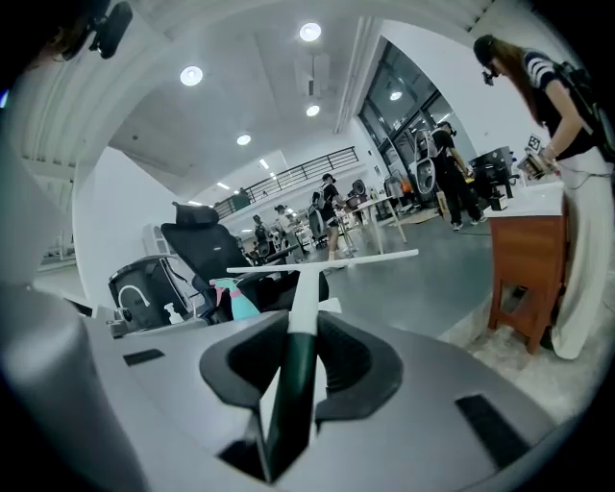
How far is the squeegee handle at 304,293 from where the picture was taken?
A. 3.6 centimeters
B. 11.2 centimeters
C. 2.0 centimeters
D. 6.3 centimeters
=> B.
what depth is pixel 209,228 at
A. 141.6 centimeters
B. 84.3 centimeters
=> B.
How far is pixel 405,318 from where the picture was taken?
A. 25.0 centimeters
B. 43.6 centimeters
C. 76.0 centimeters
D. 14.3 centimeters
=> C.
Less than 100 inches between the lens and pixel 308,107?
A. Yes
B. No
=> B.
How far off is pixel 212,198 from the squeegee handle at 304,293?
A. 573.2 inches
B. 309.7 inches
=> B.
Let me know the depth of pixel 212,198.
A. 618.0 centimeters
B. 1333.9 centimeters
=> A.
